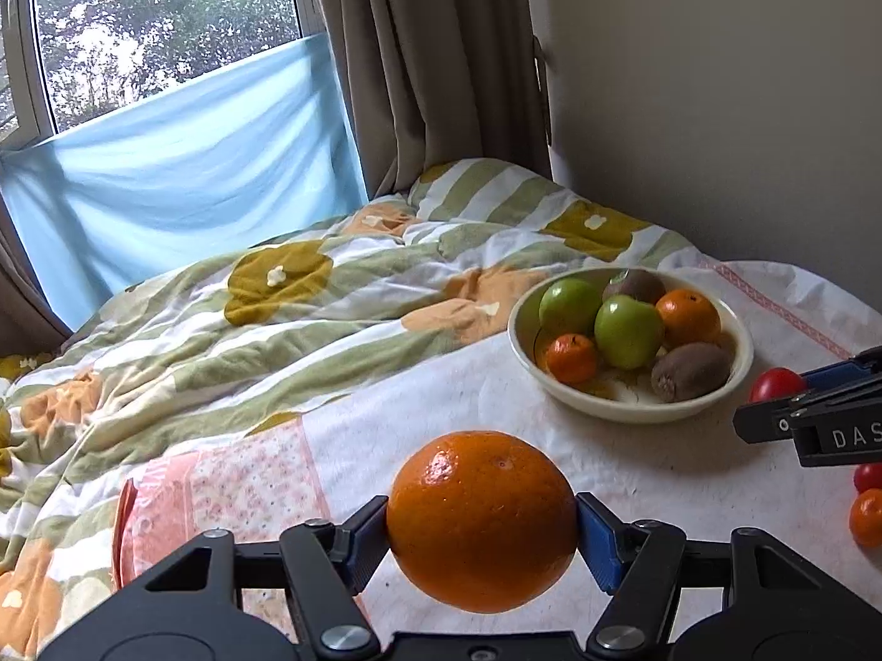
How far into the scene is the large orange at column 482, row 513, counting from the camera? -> about 119 millimetres
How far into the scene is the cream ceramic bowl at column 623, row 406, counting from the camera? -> about 290 millimetres
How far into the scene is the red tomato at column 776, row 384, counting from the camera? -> about 187 millimetres
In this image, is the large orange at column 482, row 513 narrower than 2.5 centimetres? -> no
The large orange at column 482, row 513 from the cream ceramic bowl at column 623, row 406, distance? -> about 195 millimetres
